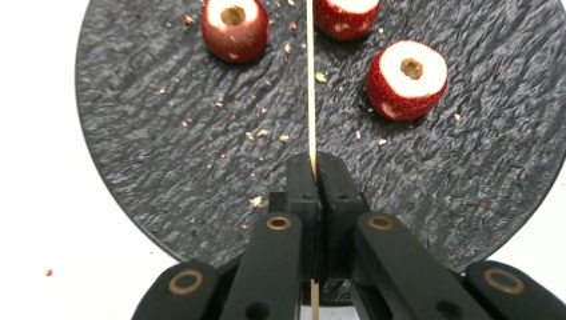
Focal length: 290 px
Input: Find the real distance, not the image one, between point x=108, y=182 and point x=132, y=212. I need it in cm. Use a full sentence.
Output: The vector from point x=108, y=182 to point x=132, y=212 has a length of 1.6cm.
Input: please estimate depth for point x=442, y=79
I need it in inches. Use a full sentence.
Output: The camera sees point x=442, y=79 at a depth of 4.4in.
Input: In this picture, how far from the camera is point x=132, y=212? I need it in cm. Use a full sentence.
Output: Relative to the camera, point x=132, y=212 sits at a depth of 10.6cm.
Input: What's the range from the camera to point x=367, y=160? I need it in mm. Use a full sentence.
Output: The camera is separated from point x=367, y=160 by 122mm.
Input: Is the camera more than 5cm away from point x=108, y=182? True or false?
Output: true
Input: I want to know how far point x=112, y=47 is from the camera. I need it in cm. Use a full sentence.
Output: Looking through the camera, point x=112, y=47 is about 12.6cm away.
